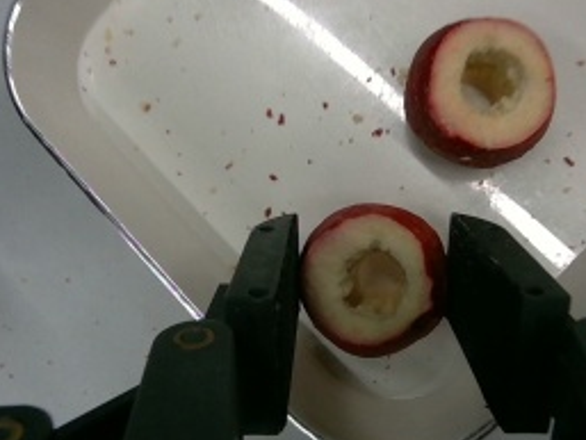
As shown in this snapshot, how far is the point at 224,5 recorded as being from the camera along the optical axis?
0.434 ft

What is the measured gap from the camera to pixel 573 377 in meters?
0.059

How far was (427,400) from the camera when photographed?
0.110 m

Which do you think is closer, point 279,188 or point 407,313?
point 407,313

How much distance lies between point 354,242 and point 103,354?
0.088 meters

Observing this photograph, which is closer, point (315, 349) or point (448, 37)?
point (448, 37)

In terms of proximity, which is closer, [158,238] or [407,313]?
[407,313]

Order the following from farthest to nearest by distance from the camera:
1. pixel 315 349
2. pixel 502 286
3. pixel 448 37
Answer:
pixel 315 349 → pixel 448 37 → pixel 502 286

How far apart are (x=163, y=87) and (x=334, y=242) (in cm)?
7.6

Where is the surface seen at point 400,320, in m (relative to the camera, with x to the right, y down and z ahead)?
(0.018, 0.017, 0.081)

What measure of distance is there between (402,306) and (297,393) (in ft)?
0.133

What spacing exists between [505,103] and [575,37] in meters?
0.032

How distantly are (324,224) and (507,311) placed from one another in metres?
0.034

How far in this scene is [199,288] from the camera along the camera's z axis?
11.7 centimetres

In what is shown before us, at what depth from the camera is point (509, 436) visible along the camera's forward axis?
11.0 cm

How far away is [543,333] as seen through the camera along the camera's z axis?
64 millimetres

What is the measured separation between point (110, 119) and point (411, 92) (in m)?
0.083

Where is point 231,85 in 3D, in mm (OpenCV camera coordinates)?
(-16, -35, 130)

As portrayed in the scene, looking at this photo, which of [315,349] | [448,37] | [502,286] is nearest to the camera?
[502,286]

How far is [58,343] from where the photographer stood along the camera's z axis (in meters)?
0.141

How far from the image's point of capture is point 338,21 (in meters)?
0.124

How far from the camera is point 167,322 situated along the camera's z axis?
0.133 meters

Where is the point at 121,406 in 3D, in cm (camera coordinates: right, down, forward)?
(-2.1, 2.3, 6.3)
